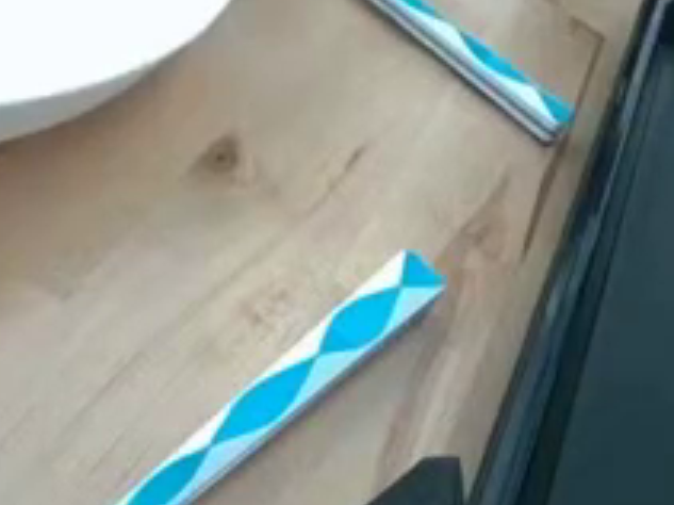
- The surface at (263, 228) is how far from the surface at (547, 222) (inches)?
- 3.2 in
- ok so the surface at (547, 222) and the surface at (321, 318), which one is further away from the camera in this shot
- The surface at (547, 222)
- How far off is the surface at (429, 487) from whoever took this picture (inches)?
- 3.8 in
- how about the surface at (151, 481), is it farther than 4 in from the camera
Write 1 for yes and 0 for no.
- 1
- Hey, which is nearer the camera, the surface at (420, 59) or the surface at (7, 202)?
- The surface at (7, 202)
